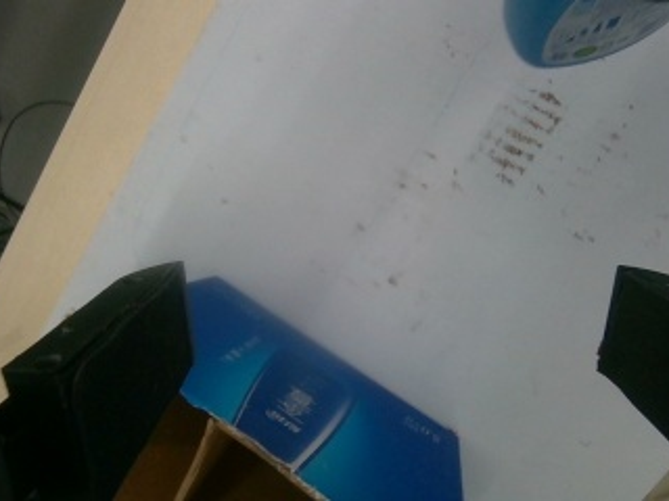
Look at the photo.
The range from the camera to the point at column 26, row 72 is 1177 millimeters.
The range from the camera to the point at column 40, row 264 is 448 millimeters.
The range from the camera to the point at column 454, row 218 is 352 millimeters.
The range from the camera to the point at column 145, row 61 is 403 millimeters.
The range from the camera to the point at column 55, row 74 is 1161 millimeters.
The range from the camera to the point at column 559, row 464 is 357 millimeters.
